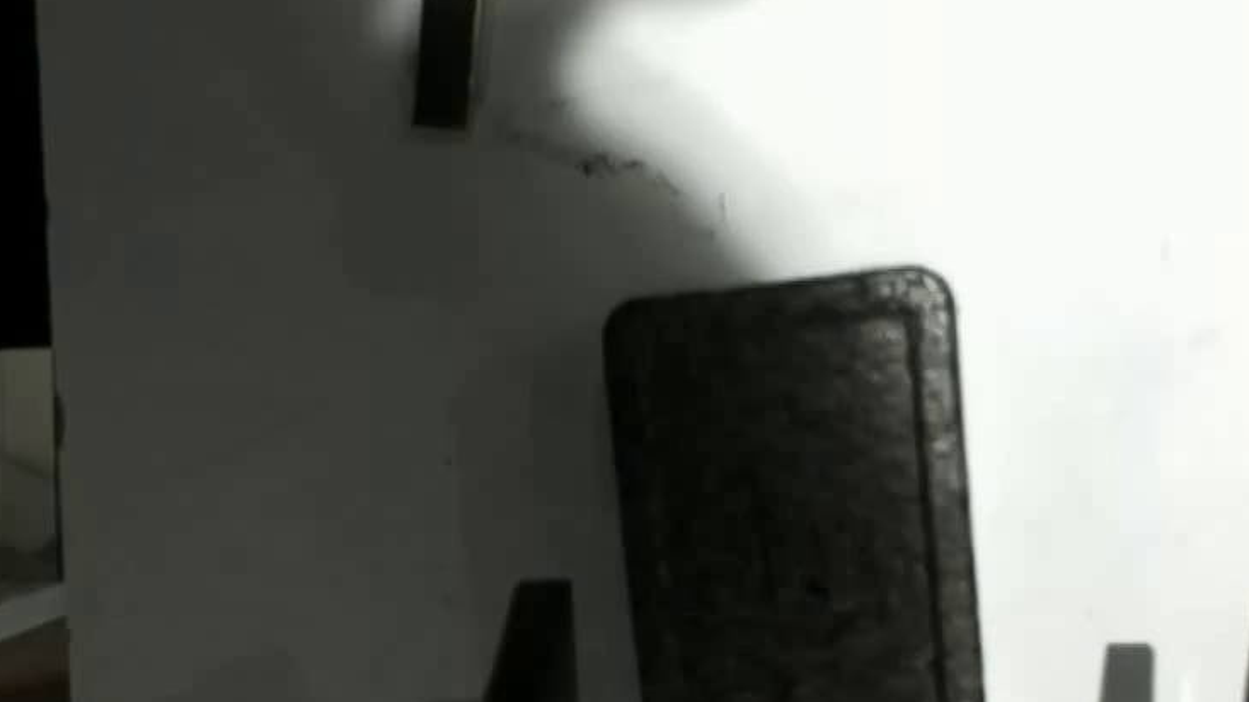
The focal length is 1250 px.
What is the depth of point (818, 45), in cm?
19.9
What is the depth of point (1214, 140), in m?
0.192
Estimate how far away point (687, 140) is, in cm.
20.2
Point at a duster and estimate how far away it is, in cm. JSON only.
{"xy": [791, 512], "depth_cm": 18.7}
